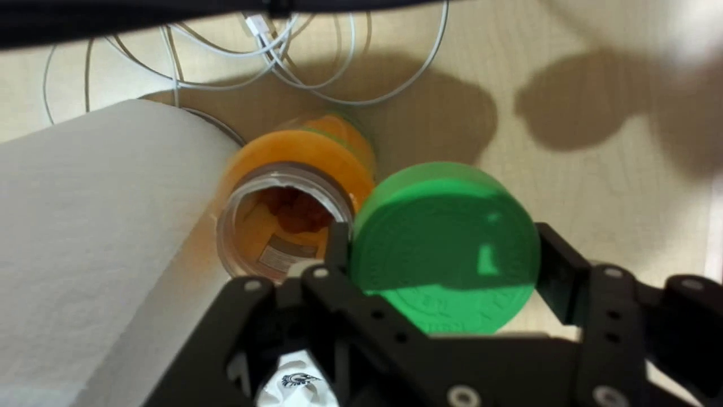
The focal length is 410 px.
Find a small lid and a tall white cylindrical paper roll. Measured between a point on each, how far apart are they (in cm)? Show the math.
Small lid: pixel (447, 241), depth ≈ 14.7 cm
Tall white cylindrical paper roll: pixel (96, 243), depth ≈ 16.5 cm
Gap across the image ≈ 13.6 cm
Depth gap = 16.5 − 14.7 = 1.8 cm
Distance = √(gap across the image² + depth gap²) = √(13.6² + 1.8²) = 13.7 cm
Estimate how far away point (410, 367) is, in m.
0.076
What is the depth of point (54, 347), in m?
0.122
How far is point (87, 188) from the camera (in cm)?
19.2
